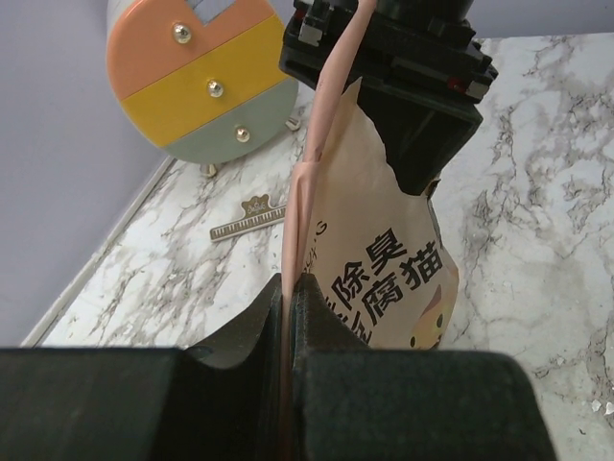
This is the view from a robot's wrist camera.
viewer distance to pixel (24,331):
53.8 cm
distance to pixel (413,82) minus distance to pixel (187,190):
-42.9 cm
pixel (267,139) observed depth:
57.2 cm
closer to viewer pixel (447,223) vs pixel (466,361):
pixel (466,361)
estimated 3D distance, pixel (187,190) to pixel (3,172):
23.4 cm
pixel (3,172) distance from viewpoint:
47.9 cm
